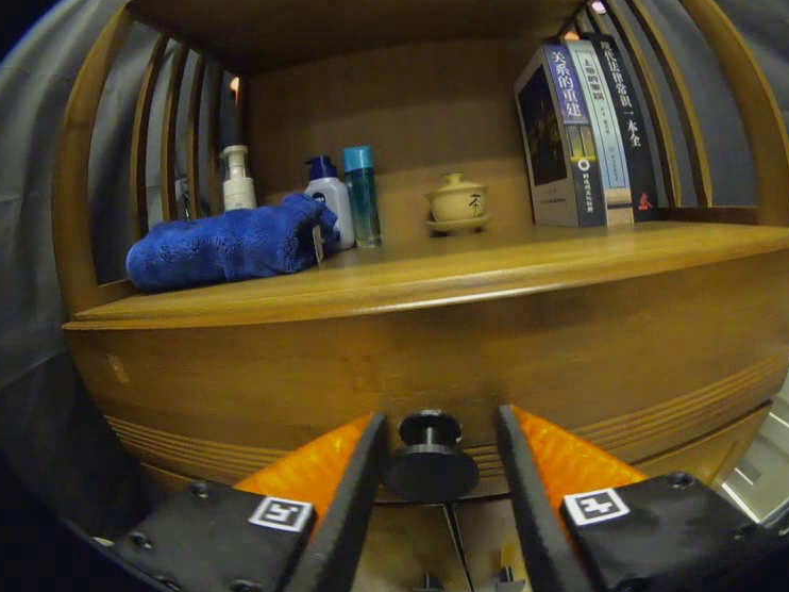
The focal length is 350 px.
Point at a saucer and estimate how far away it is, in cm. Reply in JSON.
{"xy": [458, 225], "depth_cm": 42.3}
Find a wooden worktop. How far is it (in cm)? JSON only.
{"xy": [493, 278], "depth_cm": 15.0}
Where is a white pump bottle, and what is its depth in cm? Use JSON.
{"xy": [237, 179], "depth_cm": 39.9}
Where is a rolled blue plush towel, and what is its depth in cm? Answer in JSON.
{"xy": [228, 246], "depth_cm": 22.1}
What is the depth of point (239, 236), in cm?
22.2
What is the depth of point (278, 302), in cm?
14.6
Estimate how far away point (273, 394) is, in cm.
14.8
